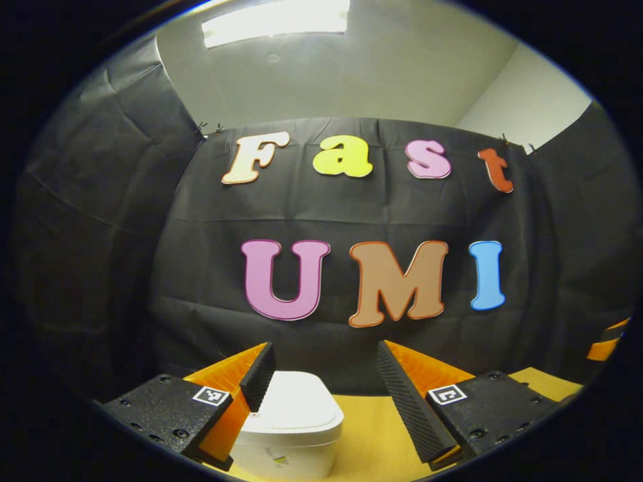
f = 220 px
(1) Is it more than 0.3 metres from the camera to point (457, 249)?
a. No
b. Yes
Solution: b
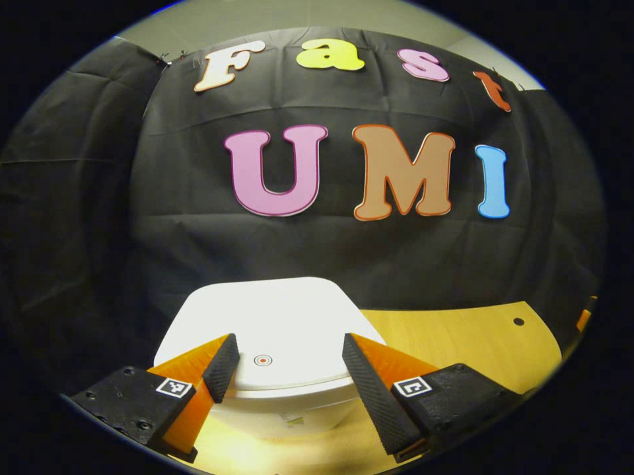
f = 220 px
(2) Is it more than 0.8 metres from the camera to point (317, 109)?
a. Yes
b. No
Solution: b
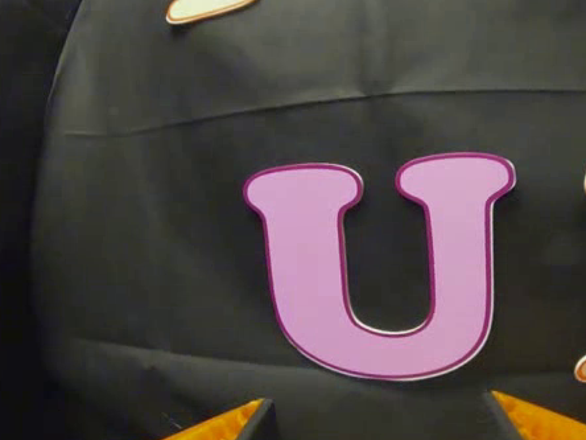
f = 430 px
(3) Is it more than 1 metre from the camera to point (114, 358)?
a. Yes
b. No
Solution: b
